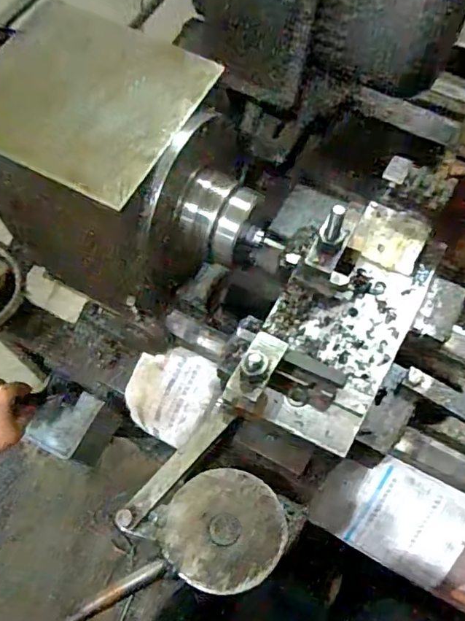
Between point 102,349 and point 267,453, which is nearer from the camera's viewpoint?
point 267,453

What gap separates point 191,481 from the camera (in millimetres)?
419

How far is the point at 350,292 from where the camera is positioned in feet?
1.533

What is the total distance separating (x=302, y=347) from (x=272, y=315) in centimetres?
4.0

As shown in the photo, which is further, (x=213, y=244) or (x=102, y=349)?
(x=102, y=349)

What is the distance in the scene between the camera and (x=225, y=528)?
1.309 ft

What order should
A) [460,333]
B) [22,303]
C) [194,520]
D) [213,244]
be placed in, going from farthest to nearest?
[22,303], [460,333], [213,244], [194,520]

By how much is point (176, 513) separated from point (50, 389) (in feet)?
1.102

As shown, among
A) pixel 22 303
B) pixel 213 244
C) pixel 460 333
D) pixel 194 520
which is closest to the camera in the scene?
pixel 194 520

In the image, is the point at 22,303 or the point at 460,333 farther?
the point at 22,303

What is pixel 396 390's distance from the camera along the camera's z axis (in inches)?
18.89

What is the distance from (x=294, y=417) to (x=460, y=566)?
11.10 inches

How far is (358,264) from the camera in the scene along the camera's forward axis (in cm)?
48.1

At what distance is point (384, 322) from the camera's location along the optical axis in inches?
17.97

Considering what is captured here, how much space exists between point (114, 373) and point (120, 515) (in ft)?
1.023

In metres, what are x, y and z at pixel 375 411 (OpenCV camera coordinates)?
(0.134, 0.096, 0.476)

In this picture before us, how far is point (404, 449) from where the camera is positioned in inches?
18.86

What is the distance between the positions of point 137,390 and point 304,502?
286mm

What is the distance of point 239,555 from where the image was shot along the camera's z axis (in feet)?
1.274

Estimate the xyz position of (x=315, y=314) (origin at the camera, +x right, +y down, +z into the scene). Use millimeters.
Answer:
(72, 7, 458)

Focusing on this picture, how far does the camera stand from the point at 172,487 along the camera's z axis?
1.359 ft

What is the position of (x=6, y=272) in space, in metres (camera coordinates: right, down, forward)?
(-0.288, -0.043, 0.680)

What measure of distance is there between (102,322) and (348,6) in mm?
446
